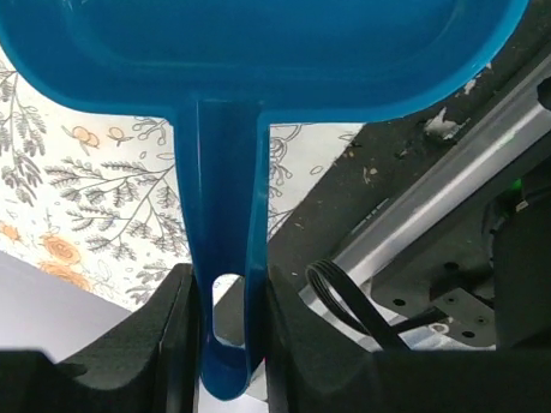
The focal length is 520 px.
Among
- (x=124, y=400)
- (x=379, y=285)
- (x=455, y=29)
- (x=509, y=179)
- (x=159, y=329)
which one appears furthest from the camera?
(x=379, y=285)

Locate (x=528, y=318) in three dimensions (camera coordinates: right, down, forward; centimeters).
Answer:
(7.4, 3.3, 15.6)

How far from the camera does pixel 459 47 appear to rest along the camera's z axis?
11.1 centimetres

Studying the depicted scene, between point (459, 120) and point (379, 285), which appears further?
point (379, 285)

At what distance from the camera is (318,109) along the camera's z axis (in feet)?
0.363

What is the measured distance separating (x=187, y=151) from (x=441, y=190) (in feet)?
0.436

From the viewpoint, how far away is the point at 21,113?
24.0 centimetres

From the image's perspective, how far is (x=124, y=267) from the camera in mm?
328

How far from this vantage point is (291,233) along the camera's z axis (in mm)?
274

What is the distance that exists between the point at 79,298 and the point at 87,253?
104mm

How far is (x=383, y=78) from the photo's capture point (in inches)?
4.77

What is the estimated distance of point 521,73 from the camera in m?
0.184

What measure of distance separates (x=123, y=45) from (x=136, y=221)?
0.168 meters

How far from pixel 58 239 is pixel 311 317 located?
26.8cm

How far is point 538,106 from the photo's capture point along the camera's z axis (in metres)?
0.178

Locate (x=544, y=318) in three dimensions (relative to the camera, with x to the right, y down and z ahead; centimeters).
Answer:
(7.7, 3.2, 15.4)

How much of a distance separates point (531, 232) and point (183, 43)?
0.402ft

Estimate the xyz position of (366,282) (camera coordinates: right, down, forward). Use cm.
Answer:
(4.6, 3.9, 26.9)

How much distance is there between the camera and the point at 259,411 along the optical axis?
43.5 centimetres

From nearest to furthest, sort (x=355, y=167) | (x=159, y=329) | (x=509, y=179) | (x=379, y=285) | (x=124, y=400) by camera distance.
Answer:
1. (x=124, y=400)
2. (x=159, y=329)
3. (x=509, y=179)
4. (x=355, y=167)
5. (x=379, y=285)

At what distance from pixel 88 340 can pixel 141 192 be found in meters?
0.196

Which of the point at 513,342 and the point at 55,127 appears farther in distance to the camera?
the point at 55,127

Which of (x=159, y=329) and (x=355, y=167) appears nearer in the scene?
(x=159, y=329)
